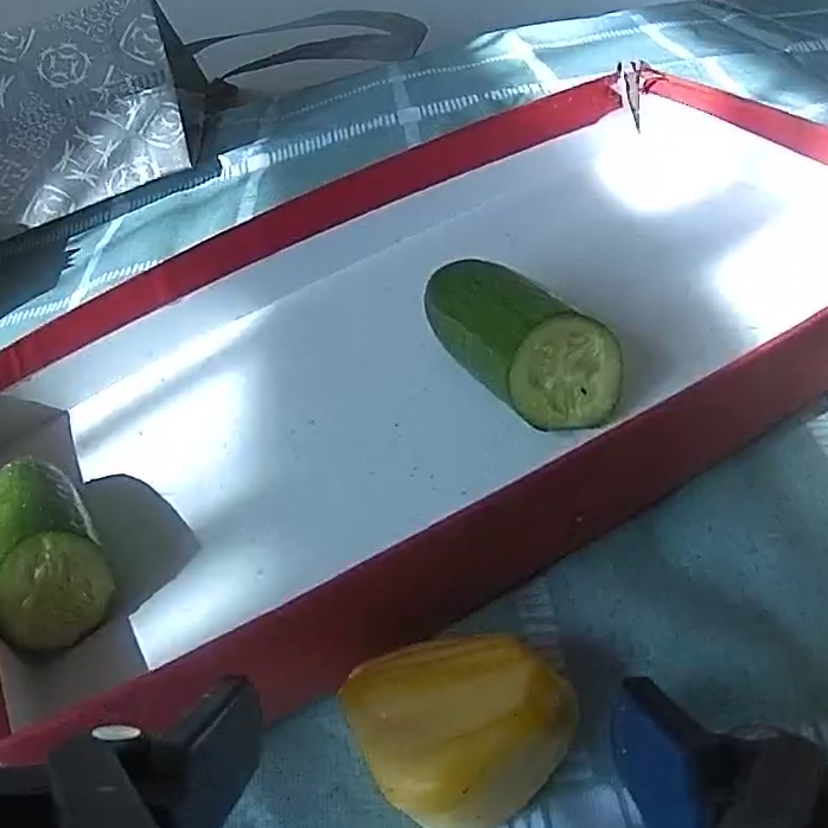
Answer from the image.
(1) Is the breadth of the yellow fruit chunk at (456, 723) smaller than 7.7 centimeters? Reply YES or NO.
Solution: YES
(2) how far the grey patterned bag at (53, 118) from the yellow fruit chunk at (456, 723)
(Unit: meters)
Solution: About 0.471 meters.
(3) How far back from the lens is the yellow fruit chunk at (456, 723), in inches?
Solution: Somewhere near 6.0 inches.
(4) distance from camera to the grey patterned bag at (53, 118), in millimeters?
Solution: Roughly 467 millimeters from the viewpoint.
